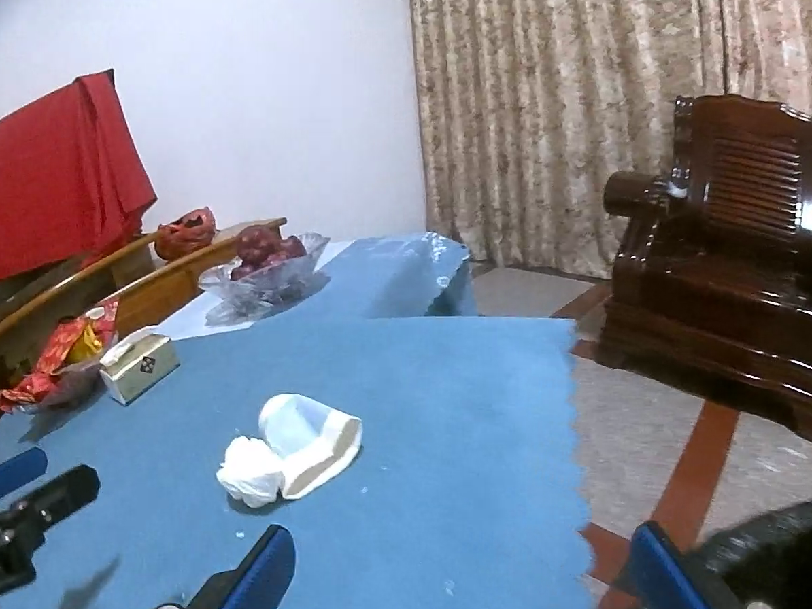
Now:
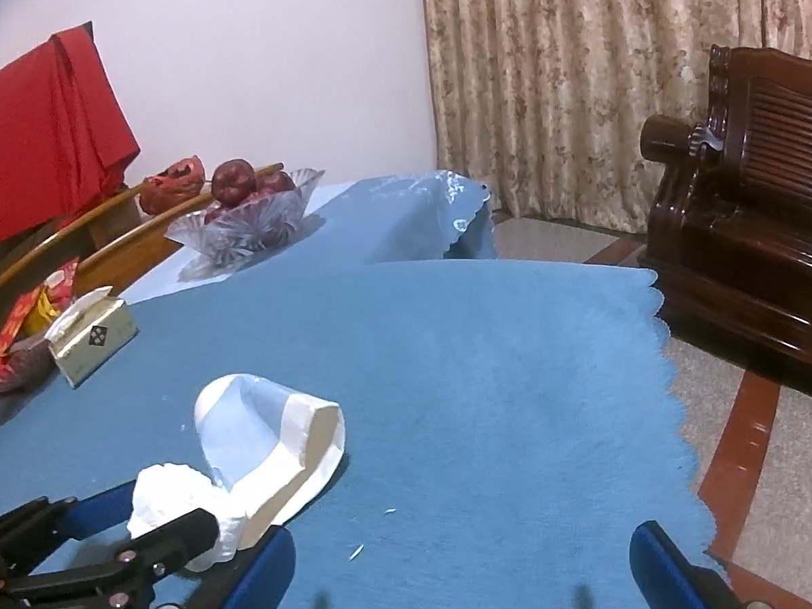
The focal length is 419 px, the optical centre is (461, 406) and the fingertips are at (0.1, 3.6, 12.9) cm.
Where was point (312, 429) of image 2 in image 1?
[343, 432]
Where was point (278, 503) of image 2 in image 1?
[315, 472]
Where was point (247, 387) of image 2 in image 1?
[301, 403]
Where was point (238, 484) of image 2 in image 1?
[289, 456]
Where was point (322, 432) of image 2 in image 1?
[348, 435]
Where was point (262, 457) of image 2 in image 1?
[306, 444]
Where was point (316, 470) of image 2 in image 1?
[342, 457]
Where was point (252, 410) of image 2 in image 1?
[303, 416]
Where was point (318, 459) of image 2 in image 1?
[344, 451]
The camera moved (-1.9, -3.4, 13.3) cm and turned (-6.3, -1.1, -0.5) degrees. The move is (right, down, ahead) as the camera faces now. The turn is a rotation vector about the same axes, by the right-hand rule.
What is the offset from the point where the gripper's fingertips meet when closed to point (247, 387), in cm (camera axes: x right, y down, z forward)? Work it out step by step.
Match in image 1: (301, 403)
Lens distortion: too large to triangulate
Depth ≈ 19.5 cm
Right of the camera ≈ -11.0 cm
Down from the camera ≈ -1.0 cm
Offset = (right, down, depth) − fingertips = (-11.0, -1.0, 19.5) − (0.1, 3.6, 12.9) = (-11.1, -4.6, 6.6) cm
Between the fingers? no
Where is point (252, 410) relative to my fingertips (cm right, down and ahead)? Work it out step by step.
Match in image 1: (303, 416)
Lens distortion: too large to triangulate
Depth ≈ 19.0 cm
Right of the camera ≈ -10.4 cm
Down from the camera ≈ 0.2 cm
Offset = (right, down, depth) − fingertips = (-10.4, 0.2, 19.0) − (0.1, 3.6, 12.9) = (-10.5, -3.4, 6.1) cm
Between the fingers? no
